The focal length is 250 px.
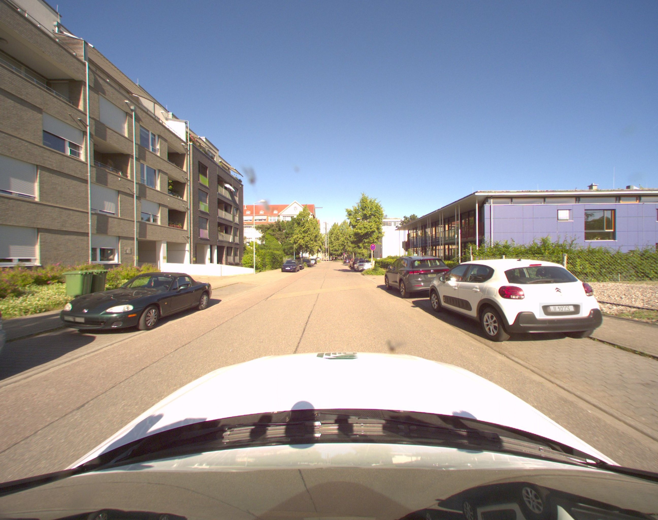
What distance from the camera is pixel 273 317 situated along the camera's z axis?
22.1 feet

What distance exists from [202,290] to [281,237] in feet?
156

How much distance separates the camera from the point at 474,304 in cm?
515

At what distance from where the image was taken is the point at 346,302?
866cm

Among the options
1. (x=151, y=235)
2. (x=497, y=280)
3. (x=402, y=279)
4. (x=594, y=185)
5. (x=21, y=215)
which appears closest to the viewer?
(x=497, y=280)

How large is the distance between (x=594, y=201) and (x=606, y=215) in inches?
107

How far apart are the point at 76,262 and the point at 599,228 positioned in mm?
41117

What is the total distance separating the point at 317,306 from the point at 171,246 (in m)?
22.8

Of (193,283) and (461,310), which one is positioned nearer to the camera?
(461,310)

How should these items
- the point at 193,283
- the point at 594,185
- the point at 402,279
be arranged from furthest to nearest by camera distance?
1. the point at 594,185
2. the point at 402,279
3. the point at 193,283

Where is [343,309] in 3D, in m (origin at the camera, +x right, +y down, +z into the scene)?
(0.30, 1.52, 7.52)

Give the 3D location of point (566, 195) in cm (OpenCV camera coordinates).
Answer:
(2068, -554, 2188)

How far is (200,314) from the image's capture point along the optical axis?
24.0 ft

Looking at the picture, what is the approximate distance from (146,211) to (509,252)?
24.8 metres

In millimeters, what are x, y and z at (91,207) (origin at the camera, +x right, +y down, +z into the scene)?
(-14720, -3060, 14961)

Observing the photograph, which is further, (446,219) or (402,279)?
(446,219)

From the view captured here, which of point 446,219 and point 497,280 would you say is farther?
point 446,219

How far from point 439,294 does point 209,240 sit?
27.7 metres

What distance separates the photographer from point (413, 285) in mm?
9041

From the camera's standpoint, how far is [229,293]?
11532 millimetres

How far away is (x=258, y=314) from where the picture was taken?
6969mm

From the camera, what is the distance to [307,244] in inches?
1549

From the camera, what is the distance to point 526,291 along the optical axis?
4.25 meters
